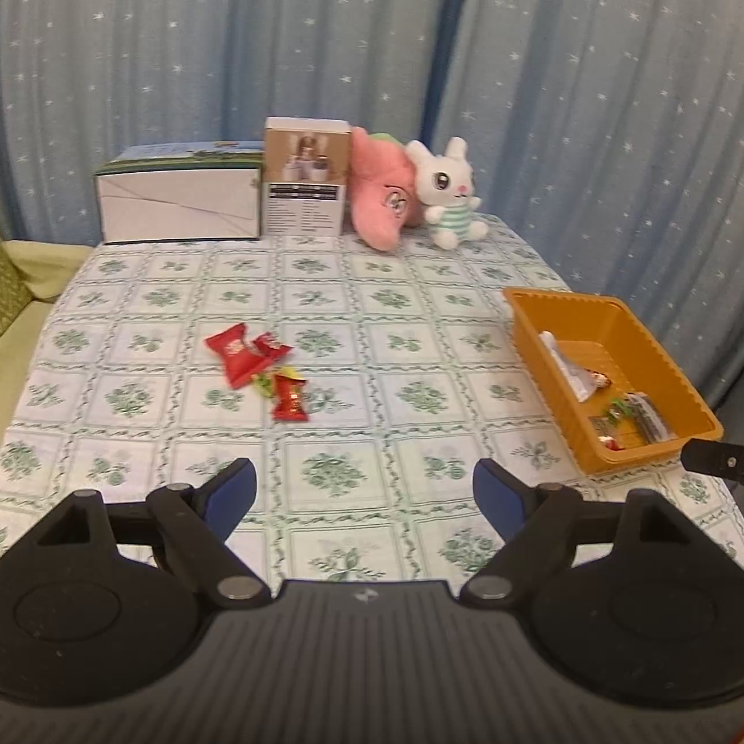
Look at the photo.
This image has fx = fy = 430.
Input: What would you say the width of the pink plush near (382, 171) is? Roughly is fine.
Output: Looks like 4 inches.
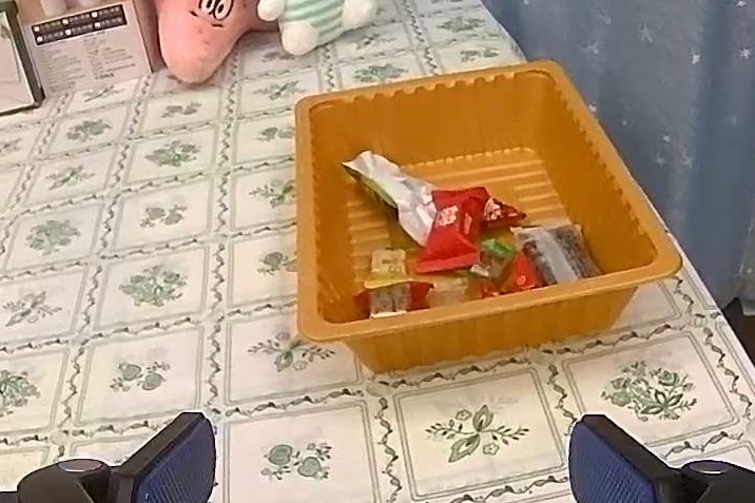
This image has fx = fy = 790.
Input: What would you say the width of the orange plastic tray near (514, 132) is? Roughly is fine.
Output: Looks like 8 inches.
